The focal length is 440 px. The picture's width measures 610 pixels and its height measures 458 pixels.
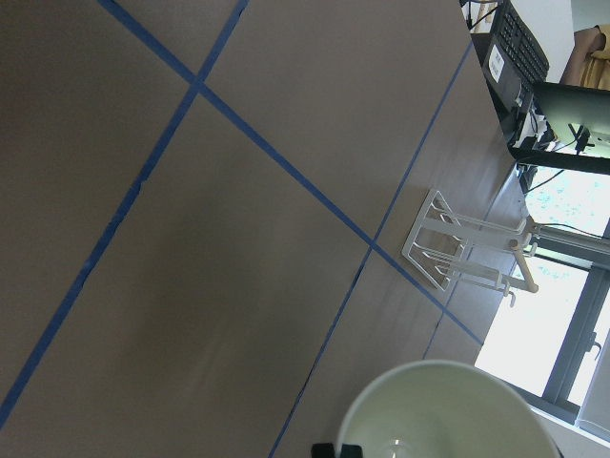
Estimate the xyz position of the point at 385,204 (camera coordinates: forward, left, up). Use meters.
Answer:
(0.699, -0.126, 0.043)

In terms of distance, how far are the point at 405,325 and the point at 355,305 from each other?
20.9 centimetres

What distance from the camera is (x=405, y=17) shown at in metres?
0.61

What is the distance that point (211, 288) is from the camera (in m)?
0.48

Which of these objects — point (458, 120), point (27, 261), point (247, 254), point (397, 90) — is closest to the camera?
point (27, 261)

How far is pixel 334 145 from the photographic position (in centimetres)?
56.9

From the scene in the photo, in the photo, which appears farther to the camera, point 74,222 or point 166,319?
point 166,319

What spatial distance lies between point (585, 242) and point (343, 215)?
3.181 feet

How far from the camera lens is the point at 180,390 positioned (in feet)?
1.60

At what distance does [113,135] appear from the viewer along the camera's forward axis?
36.1cm

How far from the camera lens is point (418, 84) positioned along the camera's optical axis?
0.68m

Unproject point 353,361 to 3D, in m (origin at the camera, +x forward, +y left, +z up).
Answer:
(0.757, -0.081, -0.221)

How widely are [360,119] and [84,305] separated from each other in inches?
15.81

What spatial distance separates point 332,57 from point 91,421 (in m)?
0.46

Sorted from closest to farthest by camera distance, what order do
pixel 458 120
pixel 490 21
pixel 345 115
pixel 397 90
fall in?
1. pixel 345 115
2. pixel 397 90
3. pixel 458 120
4. pixel 490 21

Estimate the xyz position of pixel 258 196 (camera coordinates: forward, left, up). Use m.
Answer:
(0.496, 0.052, 0.040)

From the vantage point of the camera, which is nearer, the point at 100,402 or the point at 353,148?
the point at 100,402

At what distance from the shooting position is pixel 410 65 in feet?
2.12

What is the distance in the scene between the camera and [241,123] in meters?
0.45

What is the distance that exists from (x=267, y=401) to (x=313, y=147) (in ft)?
1.14

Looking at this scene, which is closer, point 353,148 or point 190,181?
point 190,181

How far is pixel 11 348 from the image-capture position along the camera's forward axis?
13.64 inches

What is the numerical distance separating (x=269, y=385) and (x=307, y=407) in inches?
4.76
